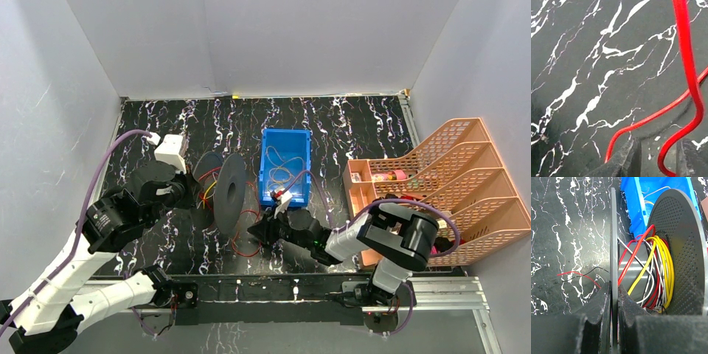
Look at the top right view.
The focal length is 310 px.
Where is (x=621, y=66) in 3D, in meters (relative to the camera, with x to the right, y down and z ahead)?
(0.003, -0.017, 0.250)

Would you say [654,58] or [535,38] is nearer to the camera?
[654,58]

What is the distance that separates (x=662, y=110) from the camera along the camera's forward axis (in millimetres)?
209

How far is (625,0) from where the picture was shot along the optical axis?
0.907ft

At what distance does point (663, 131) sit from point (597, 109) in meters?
0.066

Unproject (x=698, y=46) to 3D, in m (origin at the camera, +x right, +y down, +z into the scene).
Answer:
(0.054, -0.029, 0.211)

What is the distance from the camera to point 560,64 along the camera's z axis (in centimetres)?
30.2

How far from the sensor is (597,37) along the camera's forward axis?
0.925ft

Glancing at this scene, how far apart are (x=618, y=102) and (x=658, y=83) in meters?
0.036

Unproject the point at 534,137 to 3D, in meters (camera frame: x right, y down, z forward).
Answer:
(-0.072, 0.043, 0.286)

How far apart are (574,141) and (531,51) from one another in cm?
13.0

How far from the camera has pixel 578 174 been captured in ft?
0.777

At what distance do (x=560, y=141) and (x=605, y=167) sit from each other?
160mm

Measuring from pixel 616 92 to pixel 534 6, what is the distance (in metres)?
0.179

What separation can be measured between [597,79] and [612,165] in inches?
6.22

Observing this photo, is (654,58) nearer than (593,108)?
Yes

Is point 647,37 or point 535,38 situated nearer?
point 647,37

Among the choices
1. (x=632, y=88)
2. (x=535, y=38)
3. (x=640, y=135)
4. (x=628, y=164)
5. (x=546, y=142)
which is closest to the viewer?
(x=628, y=164)

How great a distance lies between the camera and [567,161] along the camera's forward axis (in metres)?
0.249

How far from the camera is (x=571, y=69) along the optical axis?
0.944ft

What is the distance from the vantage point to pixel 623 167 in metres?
0.104

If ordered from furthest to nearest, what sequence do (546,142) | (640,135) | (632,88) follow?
(546,142)
(632,88)
(640,135)

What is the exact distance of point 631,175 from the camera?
0.341 ft
